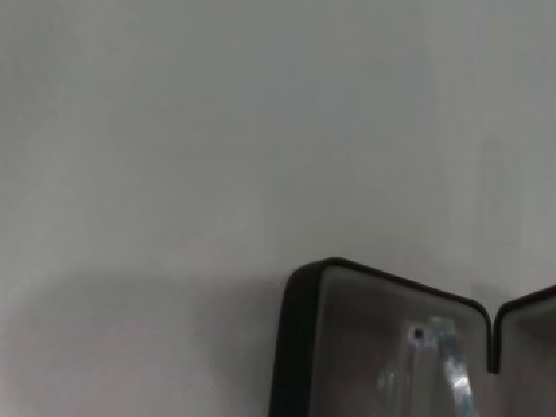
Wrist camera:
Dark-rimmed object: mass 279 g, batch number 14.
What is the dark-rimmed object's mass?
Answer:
279 g
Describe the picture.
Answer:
A dim, blurry view of a plain grey surface, with a dark-rimmed object with a notch in its edge and a clear, shiny piece at the lower right.
Depth reading at the spot near 284,412? Tell me briefly.
Answer:
20.7 centimetres.
Camera-to-point at 333,353 range? Tell me briefly.
Answer:
Approximately 21.2 centimetres.
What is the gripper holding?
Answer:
Nothing that can be clearly seen
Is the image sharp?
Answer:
No, it's dim and blurry
